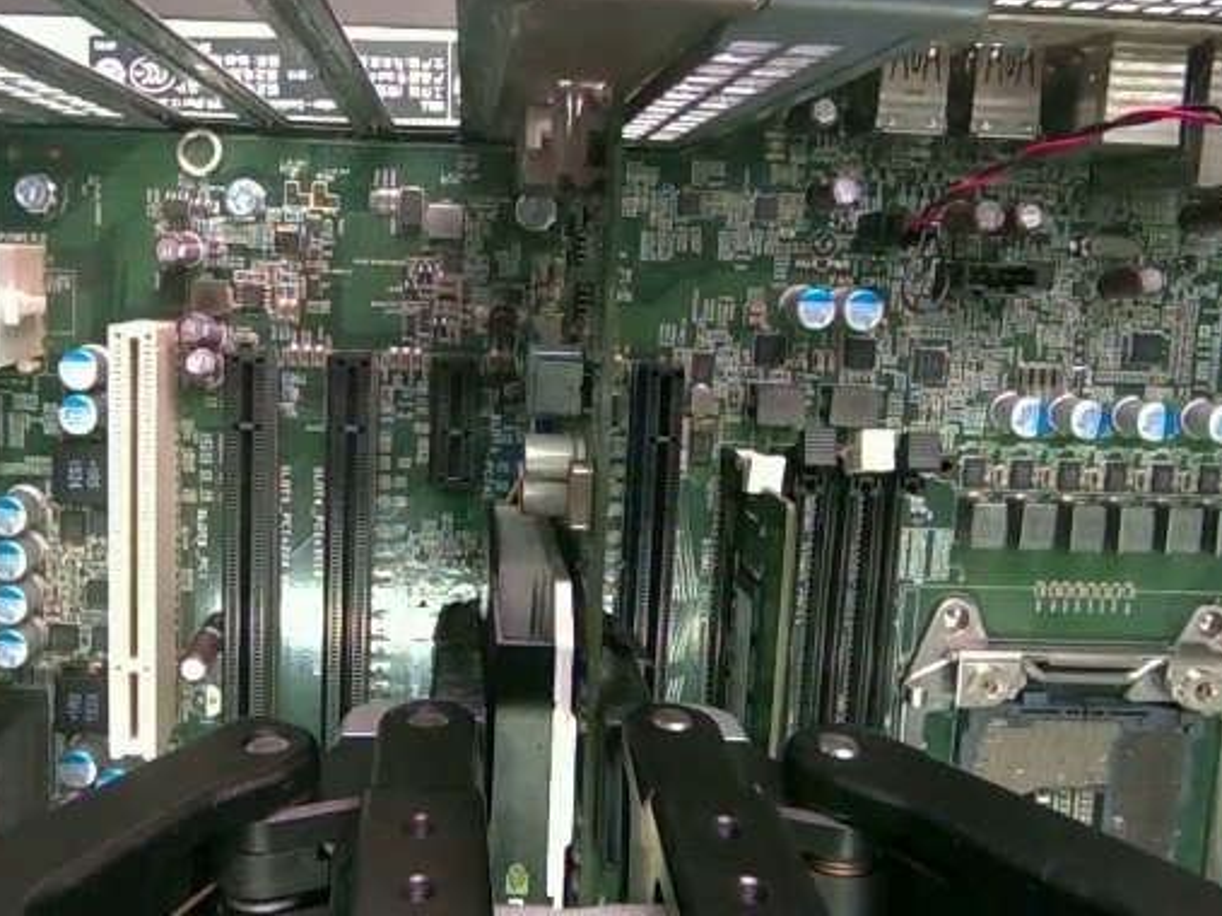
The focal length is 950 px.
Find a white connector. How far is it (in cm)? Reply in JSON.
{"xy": [141, 348], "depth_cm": 18.0}
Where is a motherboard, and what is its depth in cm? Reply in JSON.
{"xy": [859, 471], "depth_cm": 18.2}
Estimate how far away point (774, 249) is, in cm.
19.3
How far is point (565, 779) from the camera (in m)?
0.129
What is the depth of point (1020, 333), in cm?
19.6
